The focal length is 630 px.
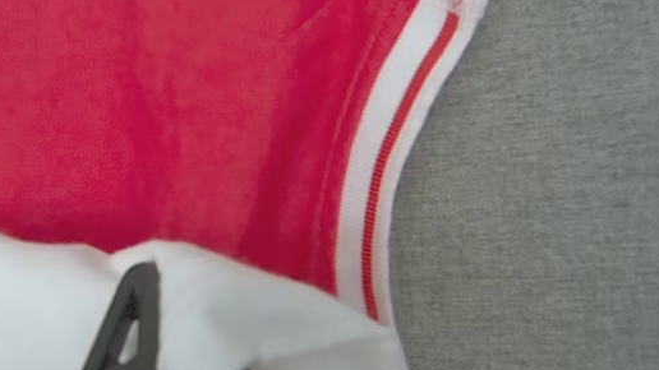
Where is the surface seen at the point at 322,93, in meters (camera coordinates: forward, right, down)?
(0.166, -0.002, -0.023)

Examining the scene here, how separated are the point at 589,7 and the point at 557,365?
84 mm

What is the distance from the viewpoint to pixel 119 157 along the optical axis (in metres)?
0.173

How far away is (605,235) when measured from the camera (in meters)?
0.160

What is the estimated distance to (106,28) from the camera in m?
0.178

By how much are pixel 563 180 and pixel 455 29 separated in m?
0.043

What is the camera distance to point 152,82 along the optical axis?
174mm

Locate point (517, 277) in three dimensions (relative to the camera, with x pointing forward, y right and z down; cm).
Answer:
(16.0, 4.1, 2.1)

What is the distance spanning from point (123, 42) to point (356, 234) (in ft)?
0.282

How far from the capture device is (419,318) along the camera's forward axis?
0.528 ft

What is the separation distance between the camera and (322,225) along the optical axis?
0.163 m

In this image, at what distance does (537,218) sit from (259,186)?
63 millimetres

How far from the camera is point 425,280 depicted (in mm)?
162

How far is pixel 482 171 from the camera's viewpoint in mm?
164

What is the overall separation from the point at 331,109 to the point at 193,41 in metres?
0.042

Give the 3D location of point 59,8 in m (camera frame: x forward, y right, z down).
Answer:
(0.181, -0.082, -0.055)

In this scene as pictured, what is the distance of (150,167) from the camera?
17.2 cm

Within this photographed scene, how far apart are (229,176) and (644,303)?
0.095 metres
